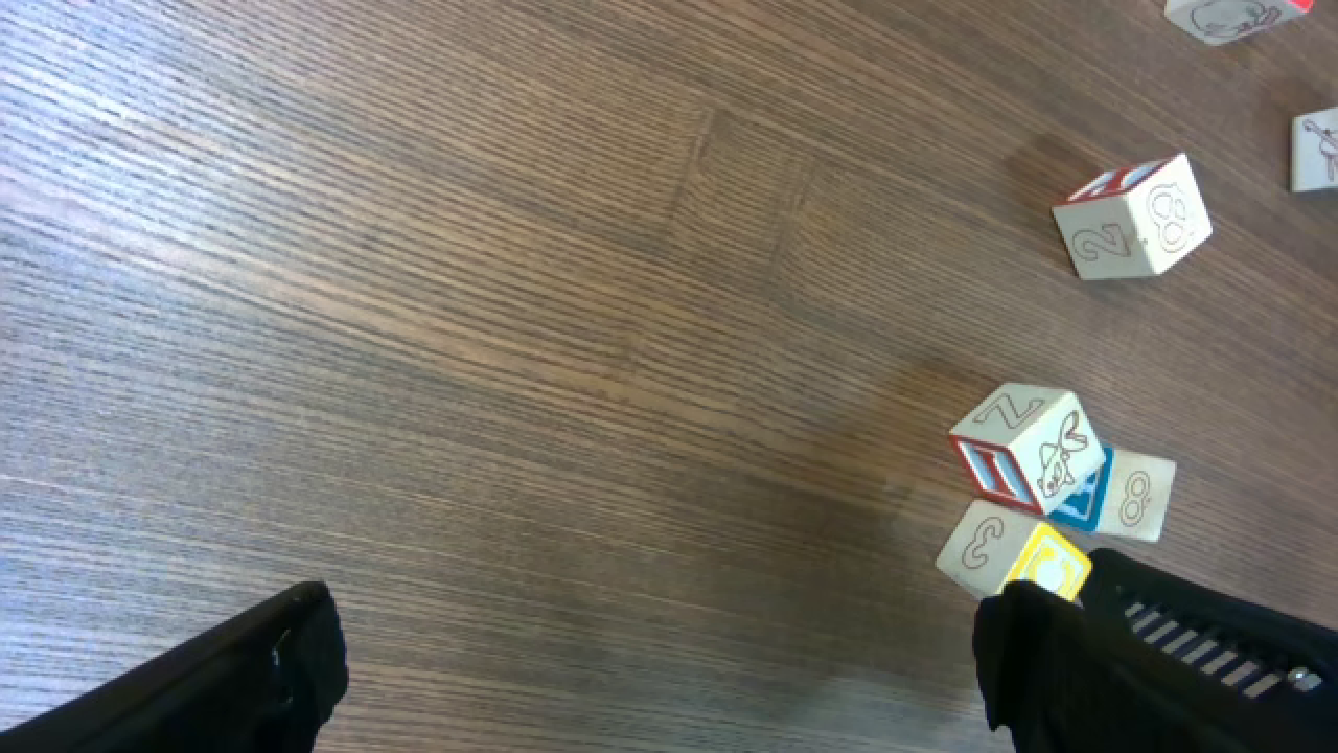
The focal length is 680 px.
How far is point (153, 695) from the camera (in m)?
0.063
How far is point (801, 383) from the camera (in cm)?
21.9
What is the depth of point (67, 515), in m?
0.162
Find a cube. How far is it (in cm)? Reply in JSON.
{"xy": [1132, 220], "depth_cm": 21.7}
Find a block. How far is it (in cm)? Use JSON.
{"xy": [1025, 438], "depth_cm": 21.1}
